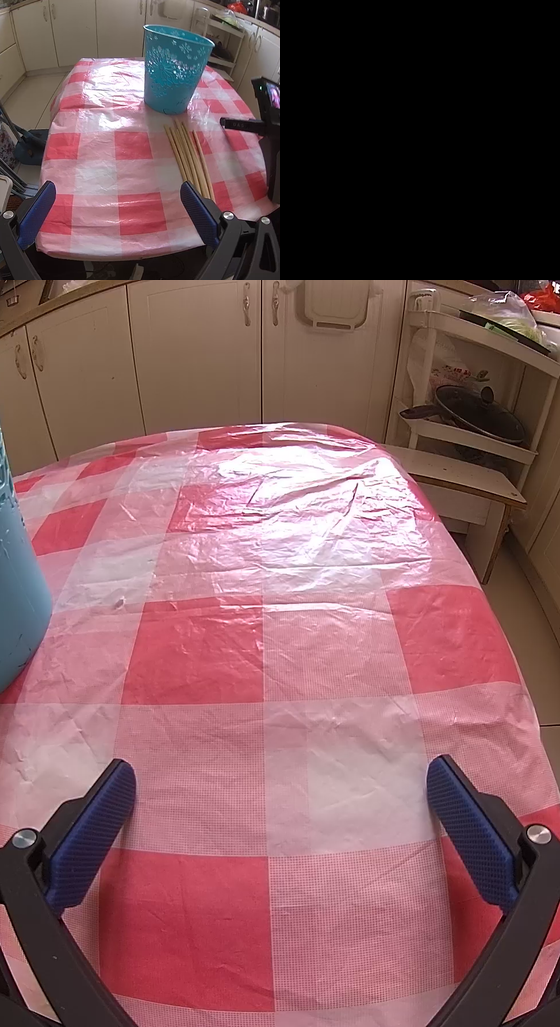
1. what is distance of point column 193, row 35 to the camera
(in mm) Just the number.
262
2. Can you tell how far the teal perforated plastic basket at column 173, row 70 is from the camera (mm)? Just the number.
232
3. Find the distance between the red-and-white checked table at column 108, row 151 and the camera. (in mm) Just the number.
233
4. How far is point column 35, row 157 from where the picture was taken (mm)? Just the number.
586
5. how far apart the red-and-white checked table at column 108, row 151 and the teal perforated plastic basket at column 173, row 70
(in mm) Just the number.
167
